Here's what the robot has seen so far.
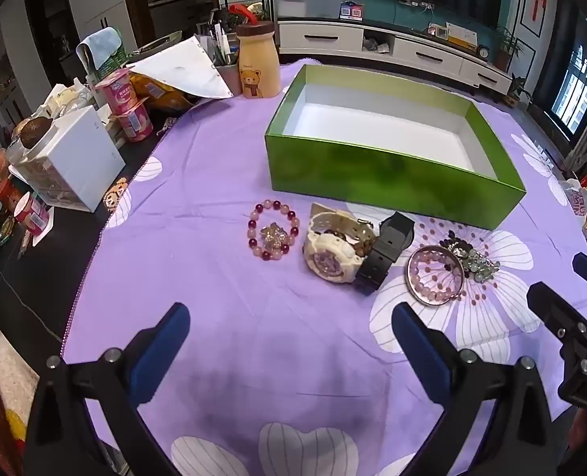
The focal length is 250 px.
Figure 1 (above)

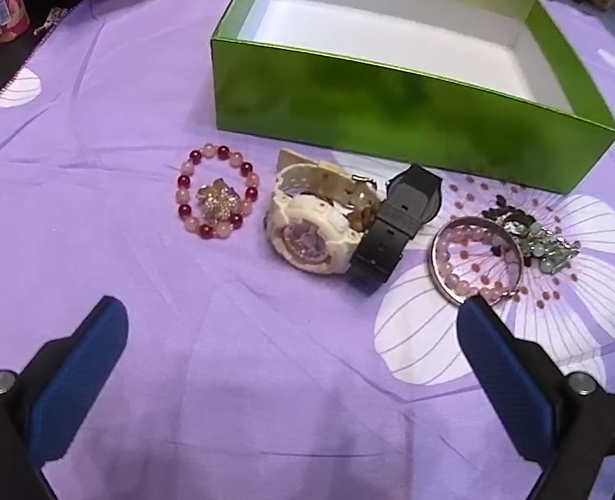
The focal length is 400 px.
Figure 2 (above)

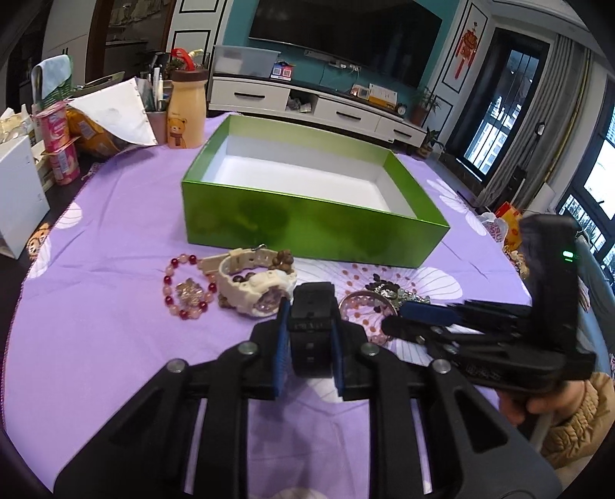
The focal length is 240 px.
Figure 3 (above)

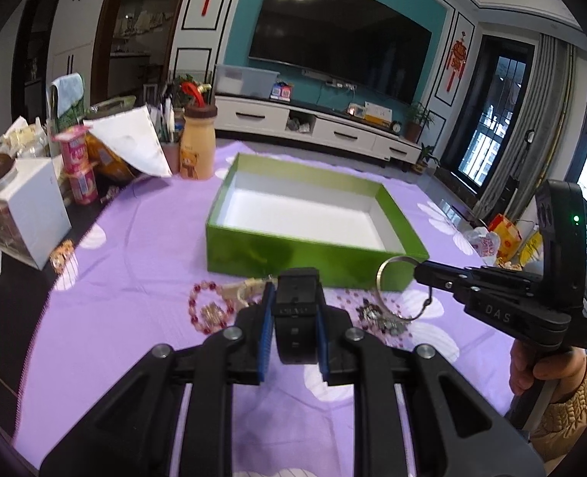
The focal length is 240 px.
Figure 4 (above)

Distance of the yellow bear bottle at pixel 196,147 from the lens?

approximately 377 mm

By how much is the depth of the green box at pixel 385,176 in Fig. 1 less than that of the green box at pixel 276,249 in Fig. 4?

39 mm

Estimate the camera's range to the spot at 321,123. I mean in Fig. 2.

approximately 240 mm

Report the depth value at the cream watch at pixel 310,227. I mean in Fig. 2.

approximately 189 mm

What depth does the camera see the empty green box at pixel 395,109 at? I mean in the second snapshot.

approximately 222 mm

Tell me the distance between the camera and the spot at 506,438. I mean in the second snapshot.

approximately 183 mm

